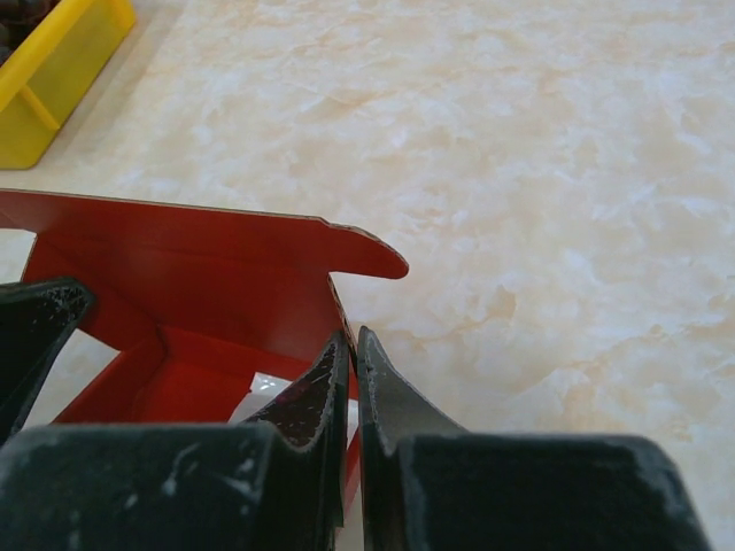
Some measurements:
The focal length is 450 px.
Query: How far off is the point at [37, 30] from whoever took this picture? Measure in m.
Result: 0.329 m
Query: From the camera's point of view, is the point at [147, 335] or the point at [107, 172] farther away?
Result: the point at [107, 172]
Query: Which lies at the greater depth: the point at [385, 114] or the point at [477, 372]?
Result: the point at [385, 114]
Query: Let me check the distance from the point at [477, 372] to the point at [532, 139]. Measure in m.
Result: 0.179 m
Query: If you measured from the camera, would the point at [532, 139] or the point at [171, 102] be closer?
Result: the point at [532, 139]
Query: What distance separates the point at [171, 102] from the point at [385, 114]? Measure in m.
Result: 0.181 m
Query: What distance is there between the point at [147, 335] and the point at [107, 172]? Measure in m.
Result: 0.177 m
